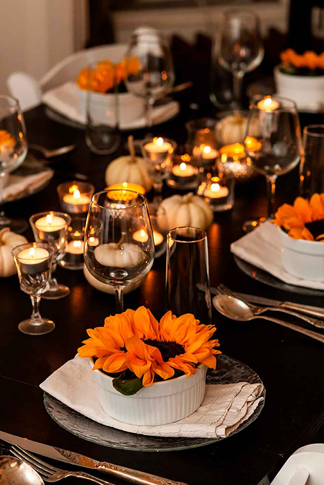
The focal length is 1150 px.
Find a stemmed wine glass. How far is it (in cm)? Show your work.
Location: (272, 142)
Opposite edges: (258, 225), (276, 96)
Span in pixels = √((276 − 258)² + (225 − 96)²) = 130 px
Actual span ≈ 20.1 cm
Distance from the camera = focal length × actual span ÷ span in pixels = 1150 × 20.1 ÷ 130 = 177.8 cm
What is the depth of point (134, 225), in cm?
131.2
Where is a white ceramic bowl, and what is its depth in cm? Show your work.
Location: (153, 398)
Opposite edges: (100, 401), (204, 395)
Span in pixels = √((204 − 100)² + (401 − 395)²) = 104 px
Actual span ≈ 11.2 cm
Distance from the camera = focal length × actual span ÷ span in pixels = 1150 × 11.2 ÷ 104 = 123.8 cm
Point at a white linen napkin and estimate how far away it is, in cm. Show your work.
Location: (197, 424)
Opposite edges: (40, 385), (249, 414)
Span in pixels = √((249 − 40)² + (414 − 385)²) = 211 px
Actual span ≈ 23.4 cm
Distance from the camera = focal length × actual span ÷ span in pixels = 1150 × 23.4 ÷ 211 = 127.5 cm
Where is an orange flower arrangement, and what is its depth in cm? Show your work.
Location: (149, 347)
Opposite edges: (77, 350), (219, 344)
Span in pixels = √((219 − 77)² + (350 − 344)²) = 142 px
Actual span ≈ 15.3 cm
Distance from the camera = focal length × actual span ÷ span in pixels = 1150 × 15.3 ÷ 142 = 123.9 cm
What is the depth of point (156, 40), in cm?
225.2
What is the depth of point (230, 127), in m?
2.198
